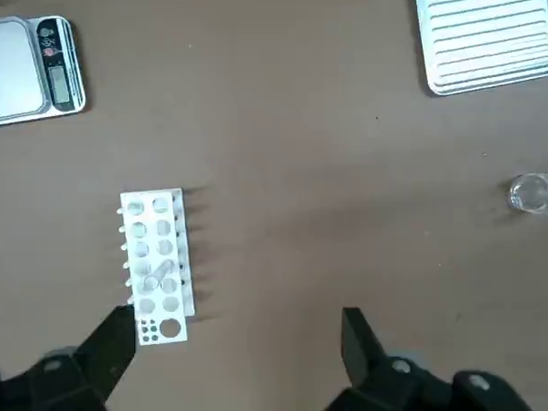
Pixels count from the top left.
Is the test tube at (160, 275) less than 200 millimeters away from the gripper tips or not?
no
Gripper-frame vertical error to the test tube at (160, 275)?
down 106 millimeters
